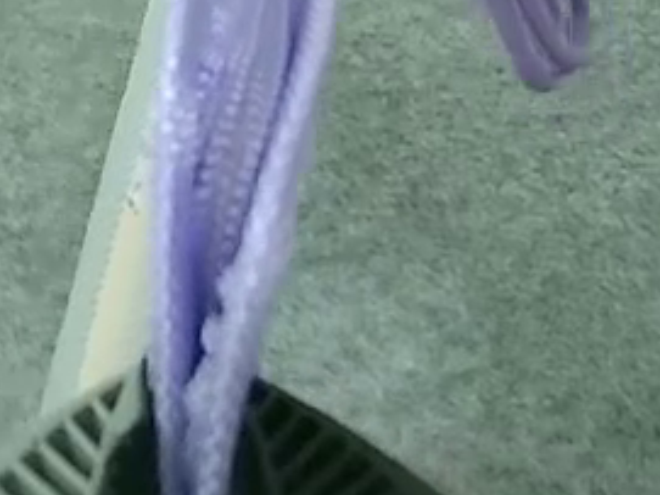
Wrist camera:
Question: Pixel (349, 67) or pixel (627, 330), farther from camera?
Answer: It would be pixel (349, 67).

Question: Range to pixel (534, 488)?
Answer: Approximately 35.8 cm.

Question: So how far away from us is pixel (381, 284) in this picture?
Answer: Approximately 40.2 cm.

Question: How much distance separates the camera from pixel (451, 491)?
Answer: Estimated at 35.0 cm.

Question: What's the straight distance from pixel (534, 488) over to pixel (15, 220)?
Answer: Roughly 19.6 cm.

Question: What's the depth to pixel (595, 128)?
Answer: Roughly 50.2 cm.

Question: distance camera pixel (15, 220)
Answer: About 38.0 cm.

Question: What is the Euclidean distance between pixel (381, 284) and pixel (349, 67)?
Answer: 12.9 cm

